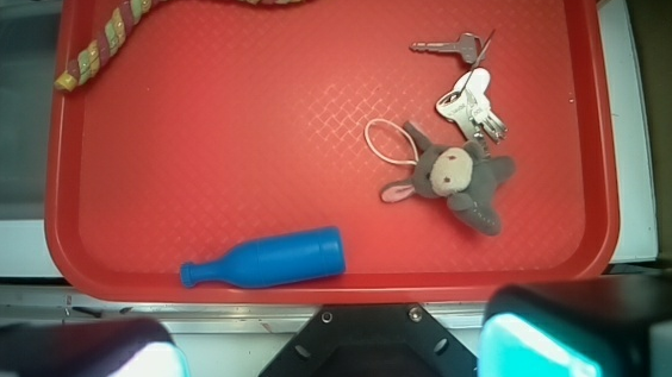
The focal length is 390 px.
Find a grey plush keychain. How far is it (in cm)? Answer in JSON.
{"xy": [455, 175], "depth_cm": 25.8}
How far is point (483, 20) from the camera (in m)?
0.293
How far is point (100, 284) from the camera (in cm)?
26.0
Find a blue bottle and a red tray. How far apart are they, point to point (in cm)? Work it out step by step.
Blue bottle: at (268, 257), depth ≈ 25.1 cm
Red tray: at (250, 156), depth ≈ 28.1 cm
Offset across the image ≈ 6.9 cm
Depth offset = 28.1 - 25.1 = 3.0 cm
Total distance = √(offset across the image² + depth offset²) = √(6.9² + 3.0²) = 7.5 cm
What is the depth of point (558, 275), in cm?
27.5
